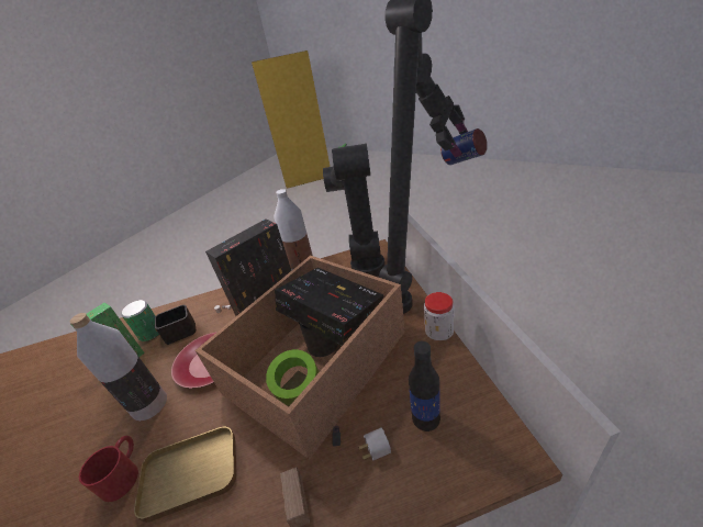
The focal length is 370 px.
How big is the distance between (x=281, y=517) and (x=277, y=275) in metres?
0.583

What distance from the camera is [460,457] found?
720 millimetres

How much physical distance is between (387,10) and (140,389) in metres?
0.985

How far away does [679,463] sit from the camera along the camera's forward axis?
1.422 m

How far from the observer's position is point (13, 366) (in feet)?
3.700

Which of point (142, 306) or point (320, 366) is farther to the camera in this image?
point (142, 306)

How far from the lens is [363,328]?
803 mm

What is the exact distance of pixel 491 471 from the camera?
2.267 feet

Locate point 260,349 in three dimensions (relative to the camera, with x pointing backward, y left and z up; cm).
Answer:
(-98.3, 24.3, -23.1)

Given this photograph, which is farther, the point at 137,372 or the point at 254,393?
the point at 137,372

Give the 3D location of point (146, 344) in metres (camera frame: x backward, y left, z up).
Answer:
(-1.117, 0.624, -0.246)

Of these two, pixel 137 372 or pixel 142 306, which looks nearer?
pixel 137 372

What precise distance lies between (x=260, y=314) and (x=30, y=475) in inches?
24.08

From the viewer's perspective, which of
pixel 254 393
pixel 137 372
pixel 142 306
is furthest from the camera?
pixel 142 306

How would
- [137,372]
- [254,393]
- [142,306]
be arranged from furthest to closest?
1. [142,306]
2. [137,372]
3. [254,393]

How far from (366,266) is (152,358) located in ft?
2.285

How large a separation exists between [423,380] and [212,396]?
1.816 feet

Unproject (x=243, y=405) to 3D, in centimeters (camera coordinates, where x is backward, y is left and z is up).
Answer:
(-84.6, 25.0, -32.8)

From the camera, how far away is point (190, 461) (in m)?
0.793

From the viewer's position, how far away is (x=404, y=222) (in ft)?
3.036

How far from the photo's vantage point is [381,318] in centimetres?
86.5

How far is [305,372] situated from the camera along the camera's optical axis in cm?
93.7

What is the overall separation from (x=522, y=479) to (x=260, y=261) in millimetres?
762
